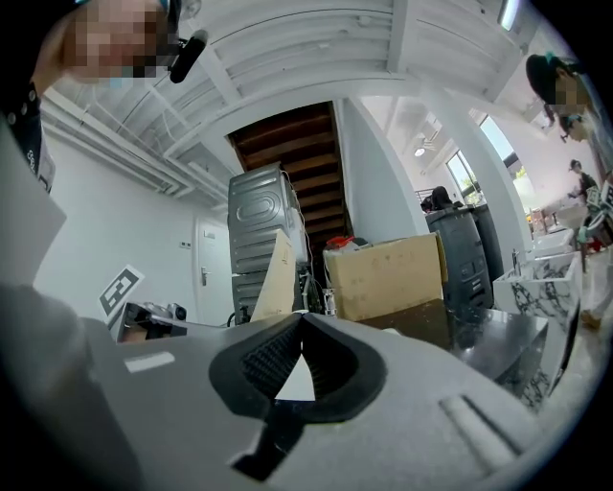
Q1. How far away from the viewer does point 189,280 sit?
A1. 1.92m.

Q2. Say the depth of point 334,134.
A2. 1.45m.

Q3. Tell me how far into the scene point 421,257 sits, measured from the camera.
A3. 0.55m.

Q4. Estimate how far point 294,213 lies from point 249,264 in the physical scene.
A4. 0.51m.

Q5. What's the depth of point 294,213 in this frame?
A5. 1.12m.

Q6. How far is point 249,264 from where the picture was taken?
A6. 0.96m.

Q7. Range to point 375,200?
A7. 1.27m.

Q8. Along the viewing direction, how far away is point 361,186?
A8. 1.58m.

